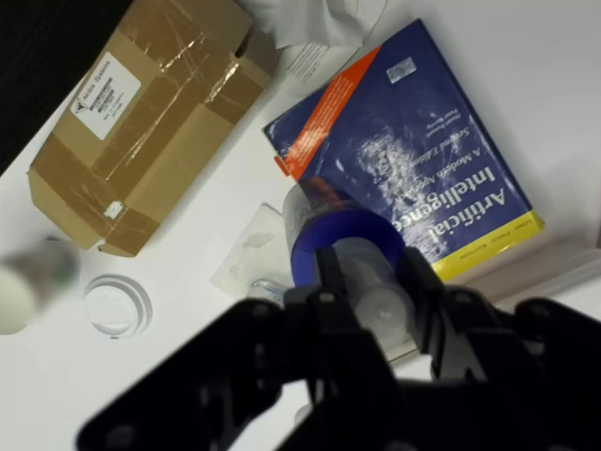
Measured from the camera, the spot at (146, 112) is 18.2 in away.
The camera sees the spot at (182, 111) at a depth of 17.9 in.
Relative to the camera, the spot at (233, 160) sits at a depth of 20.5 in.
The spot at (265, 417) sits 24.4 in from the camera.
